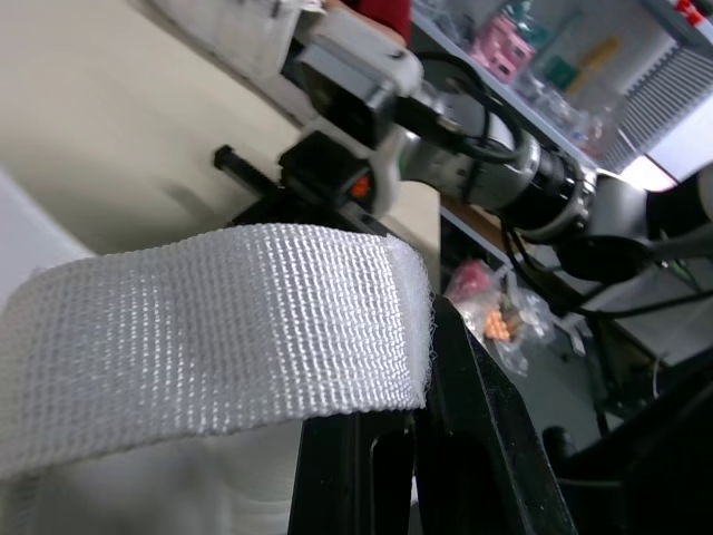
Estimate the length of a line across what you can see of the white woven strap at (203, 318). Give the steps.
Physical size ≈ 2.5 cm
Endpoints: (189, 238), (223, 432)
Size in pixels = √((223 − 189)² + (432 − 238)²) = 197 px
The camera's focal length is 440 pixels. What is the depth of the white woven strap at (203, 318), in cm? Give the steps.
Depth = focal length × physical size ÷ size in pixels = 440 × 2.5 ÷ 197 = 5.6 cm
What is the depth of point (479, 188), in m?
0.29
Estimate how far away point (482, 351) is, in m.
0.07
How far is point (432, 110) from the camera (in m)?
0.18
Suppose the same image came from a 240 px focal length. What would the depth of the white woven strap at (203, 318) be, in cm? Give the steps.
Depth = focal length × physical size ÷ size in pixels = 240 × 2.5 ÷ 197 = 3.0 cm
